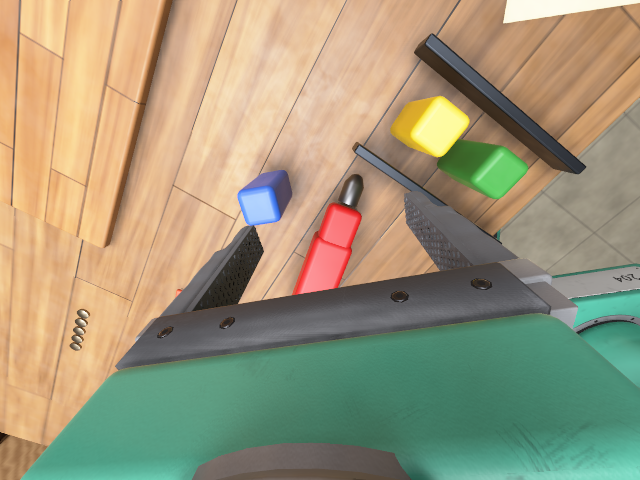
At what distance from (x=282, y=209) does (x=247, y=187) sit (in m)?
0.06

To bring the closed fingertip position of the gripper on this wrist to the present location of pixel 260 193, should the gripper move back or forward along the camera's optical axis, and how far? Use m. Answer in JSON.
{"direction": "forward", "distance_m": 0.144}

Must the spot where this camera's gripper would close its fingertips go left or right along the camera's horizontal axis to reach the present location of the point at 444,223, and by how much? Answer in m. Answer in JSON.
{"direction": "right", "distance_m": 0.053}

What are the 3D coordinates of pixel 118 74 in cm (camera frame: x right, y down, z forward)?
(-30.0, -24.7, 36.9)

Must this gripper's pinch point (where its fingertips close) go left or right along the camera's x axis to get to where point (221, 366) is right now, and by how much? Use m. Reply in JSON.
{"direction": "left", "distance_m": 0.030}

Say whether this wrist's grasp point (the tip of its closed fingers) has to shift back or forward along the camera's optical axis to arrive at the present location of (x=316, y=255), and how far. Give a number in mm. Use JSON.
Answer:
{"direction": "forward", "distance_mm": 235}

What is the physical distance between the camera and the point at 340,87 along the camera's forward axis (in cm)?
38.3

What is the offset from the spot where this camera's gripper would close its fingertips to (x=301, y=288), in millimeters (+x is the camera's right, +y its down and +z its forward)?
(-39, 97, 248)

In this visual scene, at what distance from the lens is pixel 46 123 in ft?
1.32

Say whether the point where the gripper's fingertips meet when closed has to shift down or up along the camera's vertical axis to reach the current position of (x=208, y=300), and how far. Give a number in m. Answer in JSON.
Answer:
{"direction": "down", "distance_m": 0.040}

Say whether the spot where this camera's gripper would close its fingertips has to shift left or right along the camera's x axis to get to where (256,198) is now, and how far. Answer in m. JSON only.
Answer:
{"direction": "left", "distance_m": 0.092}

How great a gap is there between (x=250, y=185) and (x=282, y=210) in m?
0.06

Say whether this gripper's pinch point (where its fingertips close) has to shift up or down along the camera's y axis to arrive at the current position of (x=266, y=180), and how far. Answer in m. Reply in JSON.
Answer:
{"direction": "up", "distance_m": 0.076}

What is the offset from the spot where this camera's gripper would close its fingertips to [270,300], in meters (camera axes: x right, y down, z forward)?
(-0.023, 0.031, -0.107)

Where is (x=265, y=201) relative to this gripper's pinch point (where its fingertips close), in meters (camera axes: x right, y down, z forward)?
(-0.080, -0.040, 0.148)

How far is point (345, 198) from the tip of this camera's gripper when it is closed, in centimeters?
24.5

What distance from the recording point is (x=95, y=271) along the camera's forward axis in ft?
1.84

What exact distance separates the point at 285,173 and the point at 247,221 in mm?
122

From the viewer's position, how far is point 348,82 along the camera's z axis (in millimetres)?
380

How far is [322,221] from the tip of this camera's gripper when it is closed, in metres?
0.26
